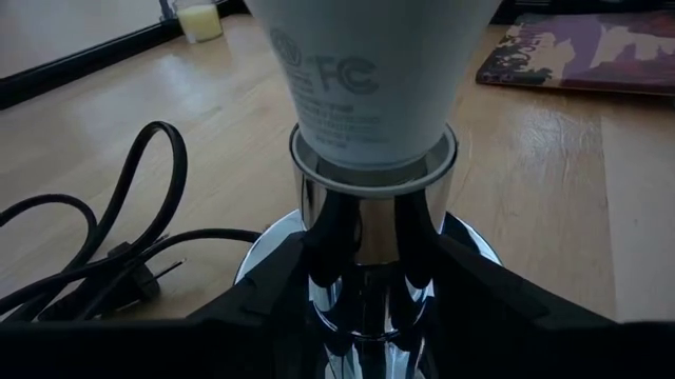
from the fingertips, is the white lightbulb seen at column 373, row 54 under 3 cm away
No
